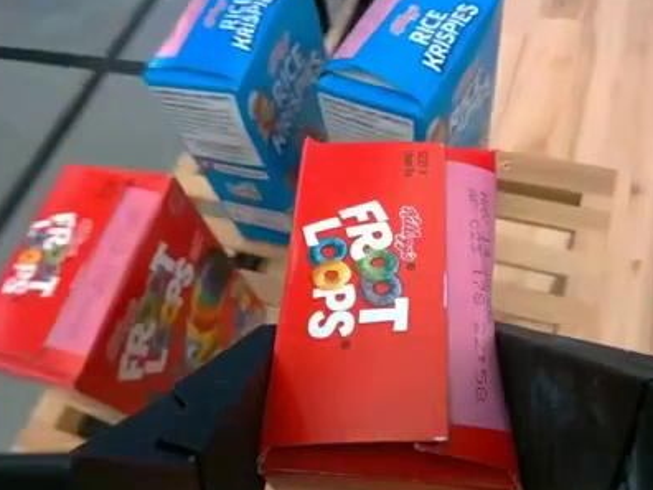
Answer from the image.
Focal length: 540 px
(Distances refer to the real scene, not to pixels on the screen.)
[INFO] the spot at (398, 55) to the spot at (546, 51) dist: 18.4 inches
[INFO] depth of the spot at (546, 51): 22.5 inches
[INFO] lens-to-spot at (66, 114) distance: 73.5 inches
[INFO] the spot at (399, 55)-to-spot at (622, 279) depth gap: 9.9 inches
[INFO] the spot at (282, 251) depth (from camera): 11.4 inches
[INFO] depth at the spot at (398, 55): 7.0 inches
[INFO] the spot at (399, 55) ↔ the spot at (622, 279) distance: 13.5 inches
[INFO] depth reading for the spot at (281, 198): 9.7 inches
